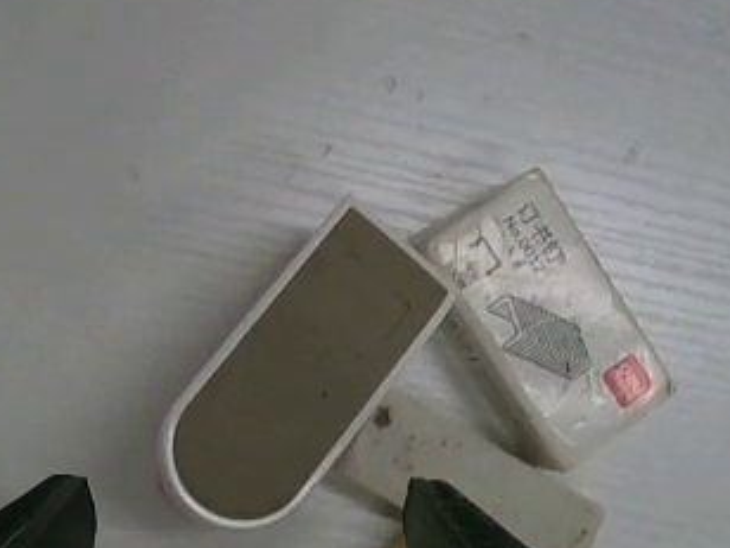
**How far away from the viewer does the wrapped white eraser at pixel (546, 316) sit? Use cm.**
18.7

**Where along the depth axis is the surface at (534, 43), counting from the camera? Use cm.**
20.9

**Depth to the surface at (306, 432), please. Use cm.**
15.3

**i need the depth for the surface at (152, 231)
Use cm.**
18.7

